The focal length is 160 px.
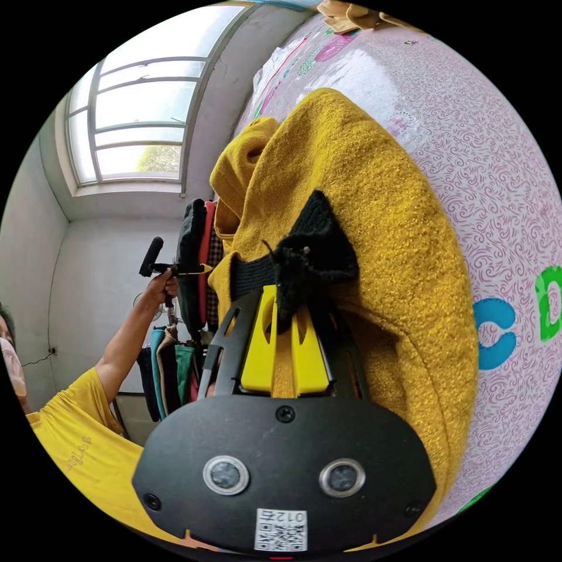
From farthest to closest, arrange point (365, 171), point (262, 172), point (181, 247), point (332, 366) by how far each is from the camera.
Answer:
1. point (181, 247)
2. point (262, 172)
3. point (365, 171)
4. point (332, 366)

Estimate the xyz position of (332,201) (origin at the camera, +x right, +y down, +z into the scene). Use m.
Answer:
(0.041, -0.067, 0.117)

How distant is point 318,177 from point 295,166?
0.05m

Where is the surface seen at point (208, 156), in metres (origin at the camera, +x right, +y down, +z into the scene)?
(-0.831, -1.470, 1.423)

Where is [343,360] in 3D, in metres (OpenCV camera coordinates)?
(0.029, 0.034, 0.067)

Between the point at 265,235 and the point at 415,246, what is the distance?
205mm

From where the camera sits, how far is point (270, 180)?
178 millimetres

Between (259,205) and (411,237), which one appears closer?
(411,237)

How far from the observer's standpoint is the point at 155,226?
1973 mm

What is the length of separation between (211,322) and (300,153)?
30.28 inches

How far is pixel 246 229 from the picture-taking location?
271 mm

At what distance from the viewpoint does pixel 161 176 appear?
158.9 centimetres

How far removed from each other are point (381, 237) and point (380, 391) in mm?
107

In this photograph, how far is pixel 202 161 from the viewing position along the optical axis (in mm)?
1460

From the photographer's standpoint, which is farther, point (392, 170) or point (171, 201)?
point (171, 201)

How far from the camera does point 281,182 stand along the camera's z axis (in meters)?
0.17

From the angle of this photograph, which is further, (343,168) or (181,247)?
(181,247)

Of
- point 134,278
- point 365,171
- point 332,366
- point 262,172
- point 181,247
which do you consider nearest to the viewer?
point 332,366

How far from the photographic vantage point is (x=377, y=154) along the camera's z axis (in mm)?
81

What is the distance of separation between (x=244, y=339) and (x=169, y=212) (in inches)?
111.14

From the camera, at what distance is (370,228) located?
94 mm

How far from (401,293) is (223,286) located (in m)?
0.29

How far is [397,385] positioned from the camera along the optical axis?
8.4 cm
